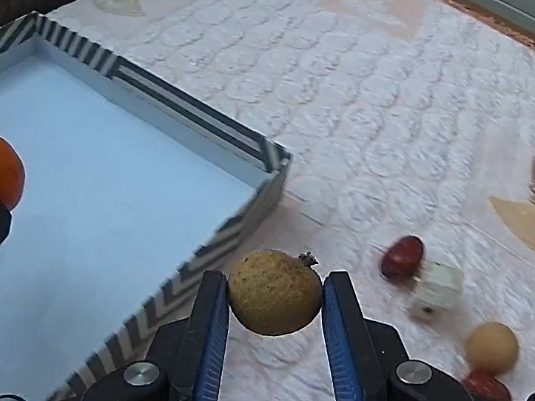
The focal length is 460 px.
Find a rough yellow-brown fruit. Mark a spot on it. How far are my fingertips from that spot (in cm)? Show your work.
Where the fingertips would meet: at (269, 296), depth ≈ 12.9 cm
Rough yellow-brown fruit: at (274, 291), depth ≈ 11.1 cm
Forward = object depth − fingertip depth = 11.1 − 12.9 = -1.8 cm
Right of the fingertips ≈ 0.1 cm
Down from the fingertips ≈ -0.6 cm
Total distance = √(forward² + right² + down²) = √((-1.8)² + 0.1² + (-0.6)²) = 1.9 cm
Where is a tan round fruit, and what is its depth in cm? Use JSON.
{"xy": [490, 345], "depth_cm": 18.5}
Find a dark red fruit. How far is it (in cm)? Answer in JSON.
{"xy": [402, 257], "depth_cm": 21.9}
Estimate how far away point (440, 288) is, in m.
0.20
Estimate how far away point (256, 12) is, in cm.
40.5
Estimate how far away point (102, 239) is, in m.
0.21
